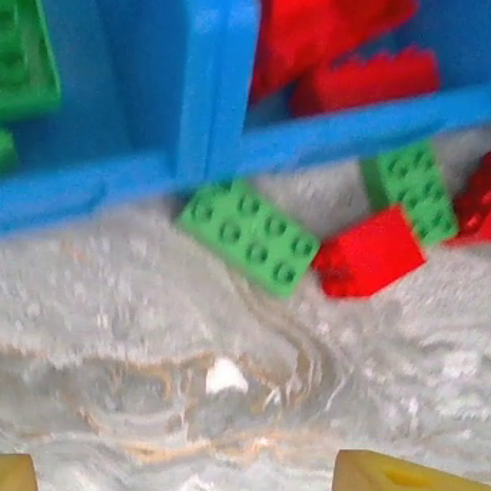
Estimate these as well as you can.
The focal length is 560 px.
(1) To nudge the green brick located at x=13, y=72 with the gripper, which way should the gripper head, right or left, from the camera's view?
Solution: left
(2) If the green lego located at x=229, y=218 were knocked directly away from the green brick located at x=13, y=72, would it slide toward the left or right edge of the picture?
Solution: right
